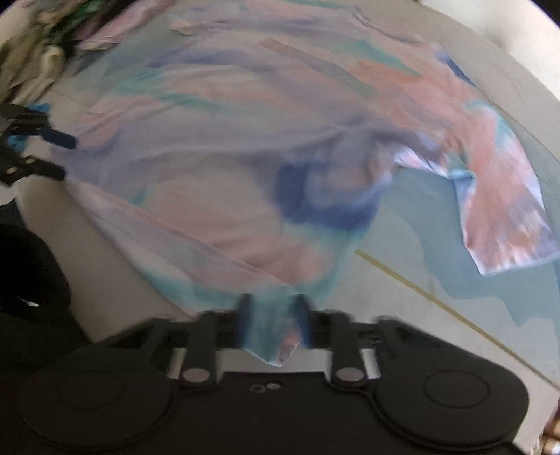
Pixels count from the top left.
Input: What's the 3D distance point [354, 221] to point [210, 166]? (in cm) Number only.
Output: 13.4
Input: Say which is more distant from the camera: point [72, 110] or point [310, 146].
Output: point [72, 110]
Input: Point [354, 221] is how far from the camera? (in cm) Number only.
Output: 19.9
Input: So how far is point [310, 146] from point [147, 175]? (in cm) Number only.
Output: 15.8
Input: Report the point-to-point distance between point [356, 75] and point [72, 110]. (in cm) Number only.
Output: 44.2
